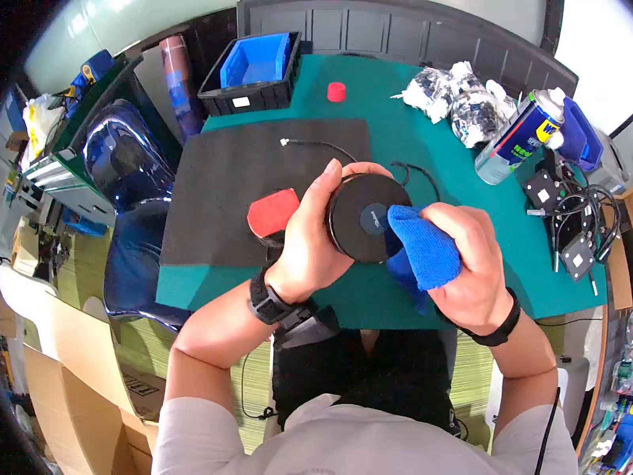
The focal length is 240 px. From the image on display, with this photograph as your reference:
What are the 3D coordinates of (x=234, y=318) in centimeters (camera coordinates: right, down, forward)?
(-8.8, 8.3, 23.4)

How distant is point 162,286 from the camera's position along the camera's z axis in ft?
1.04

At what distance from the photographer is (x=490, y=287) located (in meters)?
0.14

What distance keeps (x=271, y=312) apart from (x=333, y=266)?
7.4cm

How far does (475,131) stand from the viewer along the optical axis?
325 mm

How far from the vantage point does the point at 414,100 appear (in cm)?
37.4

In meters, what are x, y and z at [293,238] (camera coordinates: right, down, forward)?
(-0.018, 0.000, 0.196)

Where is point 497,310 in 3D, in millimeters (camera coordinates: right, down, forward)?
(174, 70, 179)

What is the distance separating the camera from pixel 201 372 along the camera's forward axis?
0.24m

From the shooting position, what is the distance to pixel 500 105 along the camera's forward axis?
303 millimetres

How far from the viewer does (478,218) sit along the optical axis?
14.9cm

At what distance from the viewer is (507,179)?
13.78 inches

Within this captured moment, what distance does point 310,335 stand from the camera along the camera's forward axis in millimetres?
248
